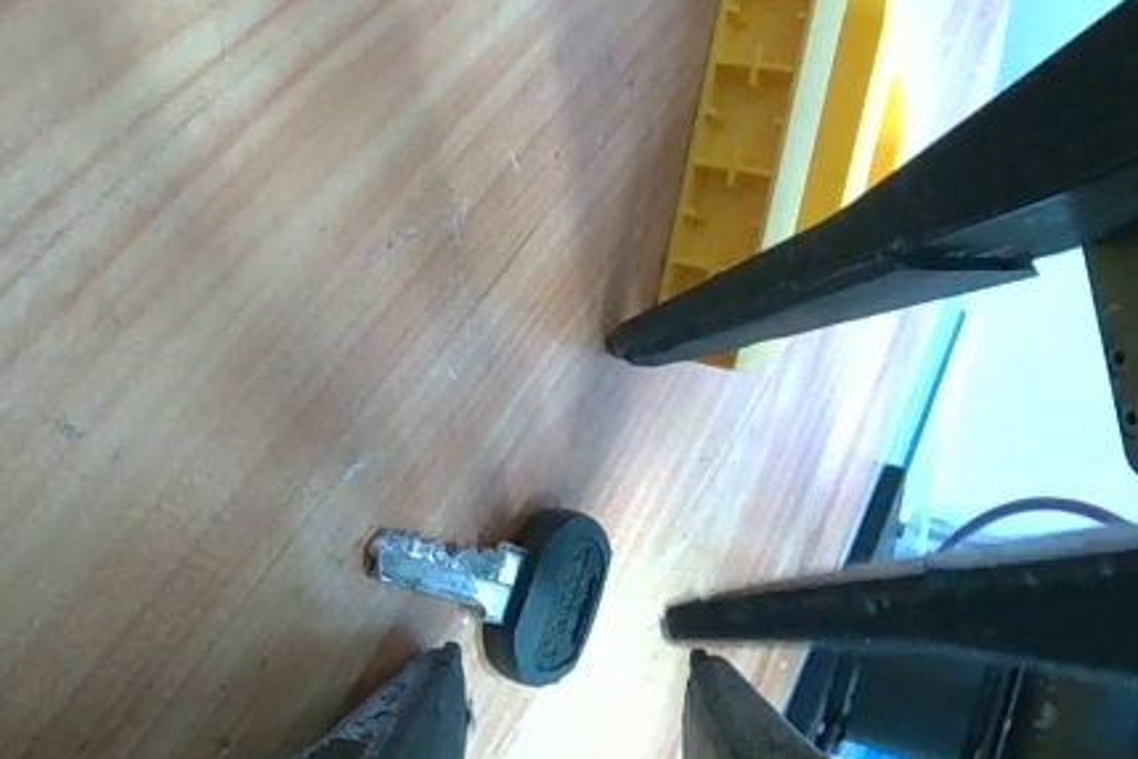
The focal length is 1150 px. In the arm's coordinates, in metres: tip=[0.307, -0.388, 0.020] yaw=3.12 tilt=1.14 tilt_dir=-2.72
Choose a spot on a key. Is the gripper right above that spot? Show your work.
Key: at (531, 582)
Going straight down, the gripper lands at: (477, 647)
Gap right in the image ≈ 0.010 m
Gap up in the image ≈ 0.005 m
Image right, in the arm's axes = (cos(yaw), sin(yaw)) = (cos(3.12), sin(3.12)) = (-1.000, 0.022)
Image up, in the arm's axes = (-sin(yaw), cos(yaw)) = (-0.022, -1.000)
Move = gap right * image right + gap up * image up = 0.010 * (-1.000, 0.022) + 0.005 * (-0.022, -1.000) = (-0.010, -0.005) m
Goal = tip + move = (0.307, -0.388) + (-0.010, -0.005) = (0.297, -0.393) m
Distance to move = sqrt((-0.010)^2 + (-0.005)^2) = 0.011 m
Lined up (within 0.02 m)? 0.011 < 0.02, so yes
